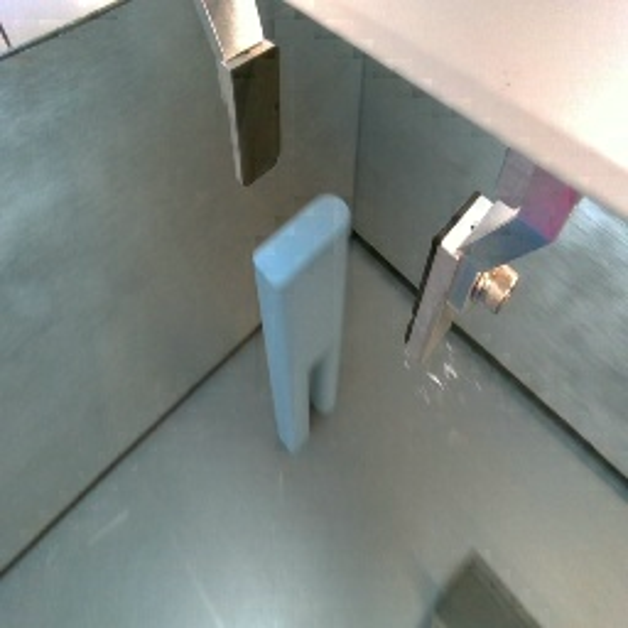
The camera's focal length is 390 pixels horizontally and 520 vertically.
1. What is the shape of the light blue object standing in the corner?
Tall block with a slot at the bottom
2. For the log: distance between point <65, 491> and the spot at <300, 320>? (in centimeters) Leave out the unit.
20.4
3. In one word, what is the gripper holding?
Nothing
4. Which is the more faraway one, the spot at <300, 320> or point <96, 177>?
point <96, 177>
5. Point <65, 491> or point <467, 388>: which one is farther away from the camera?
point <467, 388>
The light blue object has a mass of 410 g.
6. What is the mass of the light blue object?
410 g
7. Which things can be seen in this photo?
A light blue block with a slot, two gripper fingers, and a grey metallic floor and walls.
